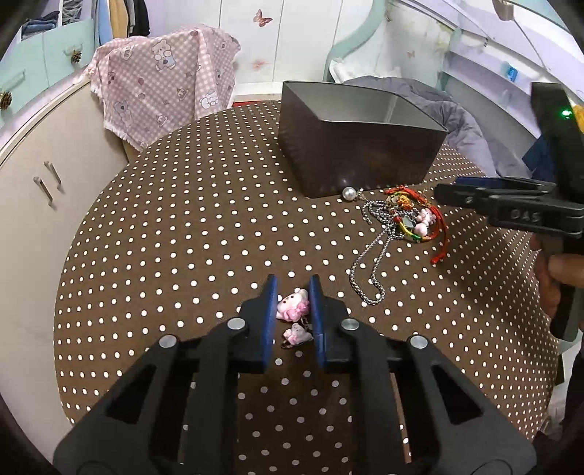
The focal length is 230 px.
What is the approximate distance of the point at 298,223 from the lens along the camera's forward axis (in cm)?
16.1

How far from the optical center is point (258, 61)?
1222 millimetres

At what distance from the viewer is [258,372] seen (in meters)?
0.063

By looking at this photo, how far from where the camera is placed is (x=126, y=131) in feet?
2.309

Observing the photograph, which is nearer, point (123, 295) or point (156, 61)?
point (123, 295)

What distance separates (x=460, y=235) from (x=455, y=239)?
13 mm

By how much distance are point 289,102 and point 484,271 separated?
231 millimetres

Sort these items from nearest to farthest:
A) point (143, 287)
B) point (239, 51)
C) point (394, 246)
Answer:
point (143, 287), point (394, 246), point (239, 51)

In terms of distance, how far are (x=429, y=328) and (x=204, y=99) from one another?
869 mm

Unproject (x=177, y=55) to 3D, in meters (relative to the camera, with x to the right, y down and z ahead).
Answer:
(-0.419, -0.615, 0.558)

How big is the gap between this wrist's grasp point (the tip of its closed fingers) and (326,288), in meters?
0.020

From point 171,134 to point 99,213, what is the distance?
0.131m

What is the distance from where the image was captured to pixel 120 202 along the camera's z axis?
0.504 feet

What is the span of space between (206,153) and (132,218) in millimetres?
97

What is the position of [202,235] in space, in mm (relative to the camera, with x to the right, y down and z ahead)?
(-62, 6, 145)

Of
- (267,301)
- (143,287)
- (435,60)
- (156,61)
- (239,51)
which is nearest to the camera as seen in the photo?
(267,301)

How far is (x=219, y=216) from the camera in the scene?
0.157 m

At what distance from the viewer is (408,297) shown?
13.1 cm

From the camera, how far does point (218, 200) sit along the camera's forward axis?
167 mm

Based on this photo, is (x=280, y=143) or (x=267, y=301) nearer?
(x=267, y=301)

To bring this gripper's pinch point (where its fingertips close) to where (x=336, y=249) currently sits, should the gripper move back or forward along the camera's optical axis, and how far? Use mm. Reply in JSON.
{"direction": "forward", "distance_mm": 20}

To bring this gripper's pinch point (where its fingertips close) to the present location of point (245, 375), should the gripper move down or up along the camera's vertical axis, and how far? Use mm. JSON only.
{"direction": "down", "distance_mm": 40}

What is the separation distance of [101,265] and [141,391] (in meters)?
0.120

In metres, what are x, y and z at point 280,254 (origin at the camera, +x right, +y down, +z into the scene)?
(-0.008, 0.018, 0.143)

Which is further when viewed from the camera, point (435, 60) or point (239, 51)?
point (435, 60)

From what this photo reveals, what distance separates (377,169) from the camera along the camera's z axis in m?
0.175

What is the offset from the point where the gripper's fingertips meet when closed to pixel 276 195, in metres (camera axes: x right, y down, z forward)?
(-0.013, -0.059, 0.046)
